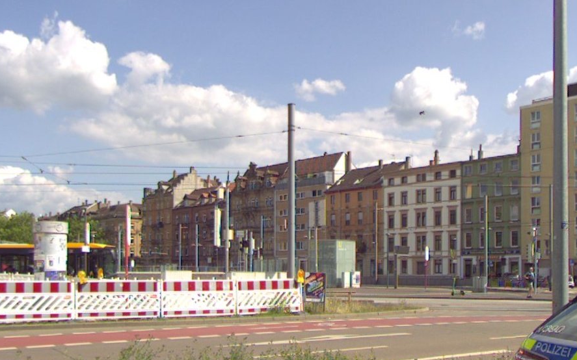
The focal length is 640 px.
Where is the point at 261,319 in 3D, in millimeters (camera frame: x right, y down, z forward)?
(-712, 3462, 16223)

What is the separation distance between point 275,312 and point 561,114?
1142cm

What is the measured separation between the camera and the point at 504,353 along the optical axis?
4.11 metres

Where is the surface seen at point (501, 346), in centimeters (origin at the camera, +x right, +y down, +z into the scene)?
(138, 104, 404)

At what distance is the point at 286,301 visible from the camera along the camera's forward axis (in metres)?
18.8

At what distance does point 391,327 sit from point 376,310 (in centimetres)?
478

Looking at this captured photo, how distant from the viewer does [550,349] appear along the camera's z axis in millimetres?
3857

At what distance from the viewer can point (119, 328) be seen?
1391 centimetres

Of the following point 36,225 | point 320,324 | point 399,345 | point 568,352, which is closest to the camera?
point 568,352

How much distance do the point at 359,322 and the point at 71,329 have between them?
6.81 m

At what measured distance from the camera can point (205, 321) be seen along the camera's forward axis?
15540 mm

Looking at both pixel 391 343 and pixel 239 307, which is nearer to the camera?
pixel 391 343

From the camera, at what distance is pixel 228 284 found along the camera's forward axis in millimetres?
17759

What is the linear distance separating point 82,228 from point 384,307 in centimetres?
2082

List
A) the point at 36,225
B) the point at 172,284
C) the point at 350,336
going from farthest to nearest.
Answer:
the point at 36,225 > the point at 172,284 > the point at 350,336

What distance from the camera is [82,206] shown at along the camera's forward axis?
3542 centimetres

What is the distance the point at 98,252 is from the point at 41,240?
16066 millimetres

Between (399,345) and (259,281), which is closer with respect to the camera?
(399,345)

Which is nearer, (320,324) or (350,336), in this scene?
(350,336)

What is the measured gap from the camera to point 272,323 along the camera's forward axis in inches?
606

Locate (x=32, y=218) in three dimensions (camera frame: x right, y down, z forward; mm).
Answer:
(-8380, 1238, 21103)

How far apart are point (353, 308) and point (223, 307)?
13.6 feet

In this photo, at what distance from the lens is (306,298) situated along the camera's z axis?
20.0 m
